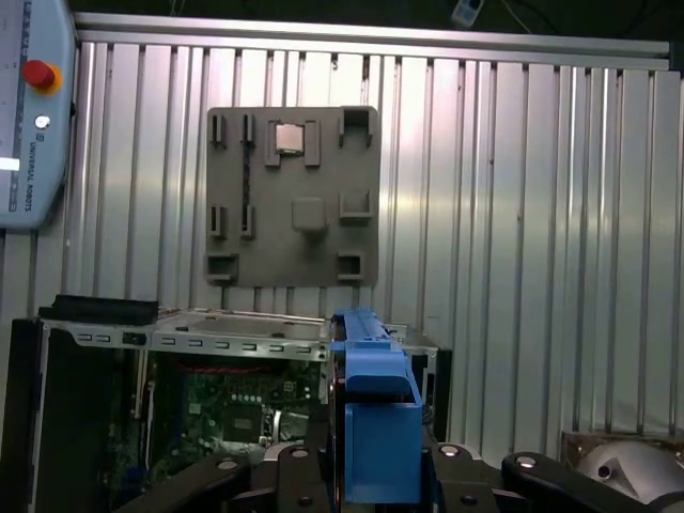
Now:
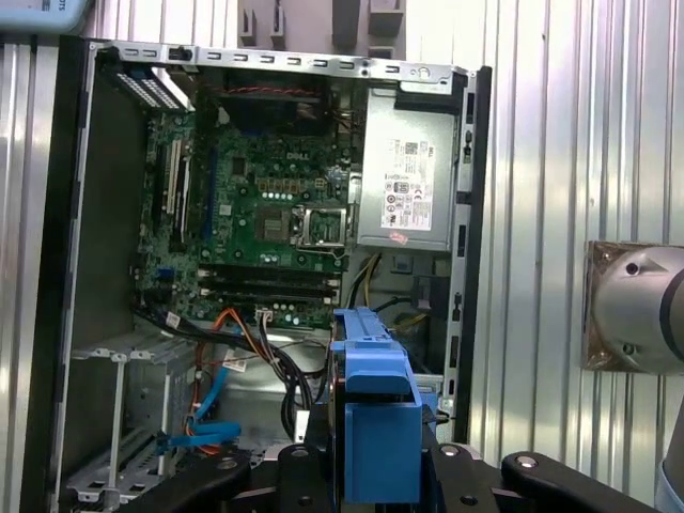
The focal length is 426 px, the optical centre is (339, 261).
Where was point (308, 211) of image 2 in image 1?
[277, 413]
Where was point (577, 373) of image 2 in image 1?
out of view
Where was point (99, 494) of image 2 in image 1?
out of view
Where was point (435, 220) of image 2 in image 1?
hidden
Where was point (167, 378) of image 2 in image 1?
out of view
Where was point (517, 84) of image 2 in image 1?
[492, 271]
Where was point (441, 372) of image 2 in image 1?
out of view
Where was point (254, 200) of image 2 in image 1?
[224, 399]
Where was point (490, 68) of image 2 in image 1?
[449, 352]
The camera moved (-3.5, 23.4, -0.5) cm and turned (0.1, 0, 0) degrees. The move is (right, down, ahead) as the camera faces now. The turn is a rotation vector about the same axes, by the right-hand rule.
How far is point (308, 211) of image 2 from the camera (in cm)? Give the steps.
In image 1: (277, 413)
Lens distortion: small
With the camera's turn undone = (277, 413) rotated by (-0.1, 0, 0) degrees = (277, 414)
Shift in y = 414 - 211 = 203 px
Pixels from centre = 414 - 261 = 153 px
Depth = (focal length * move down - pixels from centre * move ahead) / shift = (426 * 23.4 - 153 * (-0.5)) / 203 = (9968.4 - (-76.5)) / 203 = 10044.9 / 203 = 49.5 cm
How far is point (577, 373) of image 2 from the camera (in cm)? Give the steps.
In image 1: out of view, so can't triangulate
Depth ~ 52.1 cm
